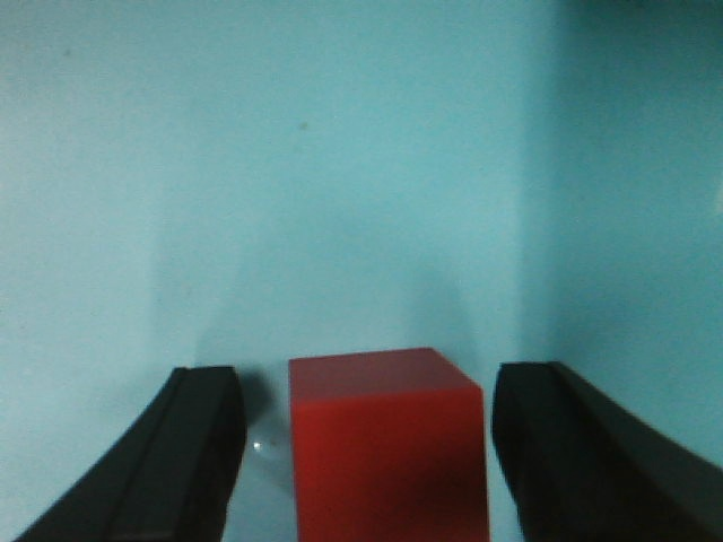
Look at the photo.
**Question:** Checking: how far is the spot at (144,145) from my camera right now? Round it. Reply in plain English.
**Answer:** About 0.14 metres.

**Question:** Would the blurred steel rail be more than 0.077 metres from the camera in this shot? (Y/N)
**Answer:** I can't find the blurred steel rail in this picture.

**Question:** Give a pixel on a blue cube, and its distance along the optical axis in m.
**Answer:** There isn't a blue cube in this view.

